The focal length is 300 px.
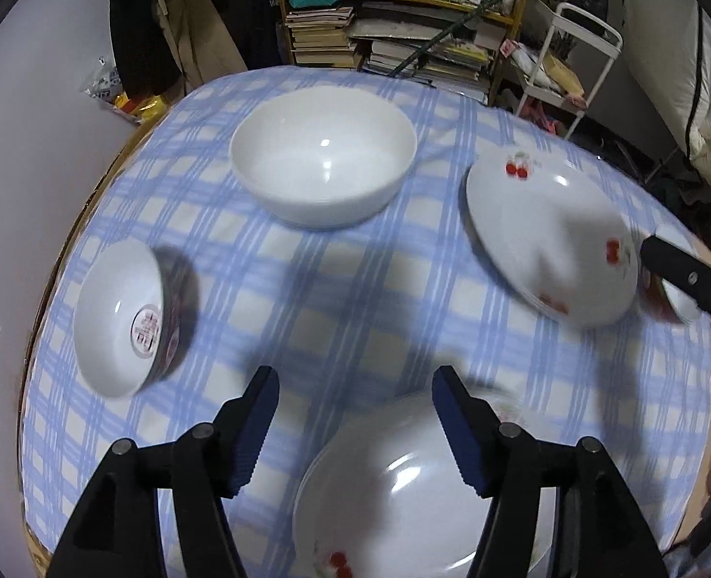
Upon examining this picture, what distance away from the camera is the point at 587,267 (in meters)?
0.218

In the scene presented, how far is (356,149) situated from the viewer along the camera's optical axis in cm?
24.3

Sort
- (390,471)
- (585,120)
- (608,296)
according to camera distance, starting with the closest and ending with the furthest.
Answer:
1. (390,471)
2. (608,296)
3. (585,120)

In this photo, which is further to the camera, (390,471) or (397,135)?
(397,135)

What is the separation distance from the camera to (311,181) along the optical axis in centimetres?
24.8

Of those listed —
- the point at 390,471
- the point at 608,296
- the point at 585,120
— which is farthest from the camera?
the point at 585,120

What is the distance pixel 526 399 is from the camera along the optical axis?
0.185 metres

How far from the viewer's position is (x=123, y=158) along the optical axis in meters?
0.349

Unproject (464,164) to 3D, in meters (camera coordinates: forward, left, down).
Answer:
(0.251, -0.102, -0.117)

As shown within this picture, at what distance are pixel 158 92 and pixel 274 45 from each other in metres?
0.405

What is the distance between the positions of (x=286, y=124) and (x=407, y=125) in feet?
0.330

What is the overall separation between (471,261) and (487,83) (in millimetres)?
910

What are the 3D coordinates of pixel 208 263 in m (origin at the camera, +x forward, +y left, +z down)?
(0.218, 0.117, -0.021)

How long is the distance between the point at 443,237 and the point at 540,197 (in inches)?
5.20

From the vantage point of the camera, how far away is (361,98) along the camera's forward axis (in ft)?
0.711

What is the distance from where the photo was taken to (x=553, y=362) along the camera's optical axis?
0.192 meters

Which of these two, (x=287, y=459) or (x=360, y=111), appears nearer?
(x=287, y=459)

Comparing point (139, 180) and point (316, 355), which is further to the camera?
point (139, 180)

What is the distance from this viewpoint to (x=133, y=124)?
30.77 inches

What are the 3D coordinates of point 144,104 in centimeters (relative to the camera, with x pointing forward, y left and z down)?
(65.3, 69.1, -61.0)

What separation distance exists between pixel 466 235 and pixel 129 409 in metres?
0.314

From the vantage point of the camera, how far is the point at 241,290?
0.211 m

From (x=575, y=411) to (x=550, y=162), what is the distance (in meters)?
0.244
